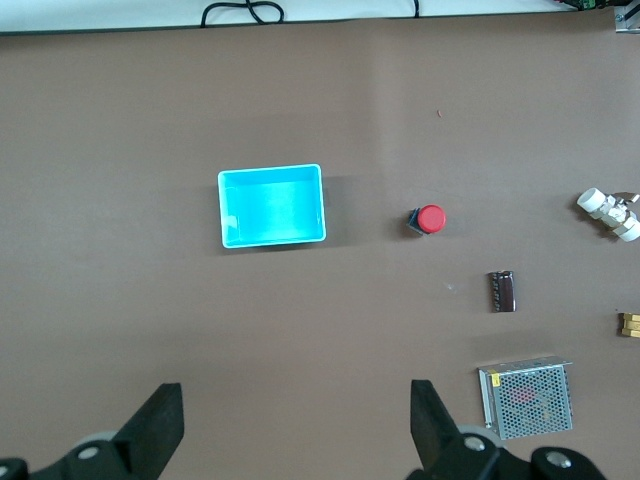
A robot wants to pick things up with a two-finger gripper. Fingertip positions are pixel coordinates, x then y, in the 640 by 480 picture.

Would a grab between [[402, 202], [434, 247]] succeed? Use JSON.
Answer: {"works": true}

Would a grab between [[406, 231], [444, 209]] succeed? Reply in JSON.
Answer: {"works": true}

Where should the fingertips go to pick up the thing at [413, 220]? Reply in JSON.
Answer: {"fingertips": [[419, 201], [431, 240]]}

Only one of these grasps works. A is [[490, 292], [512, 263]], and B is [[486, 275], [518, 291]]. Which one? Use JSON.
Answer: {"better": "B", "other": "slips"}

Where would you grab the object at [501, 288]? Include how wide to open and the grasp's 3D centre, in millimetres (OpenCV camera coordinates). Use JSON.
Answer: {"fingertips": [[487, 291], [515, 290]], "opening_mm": 45, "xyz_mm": [279, 73, 602]}

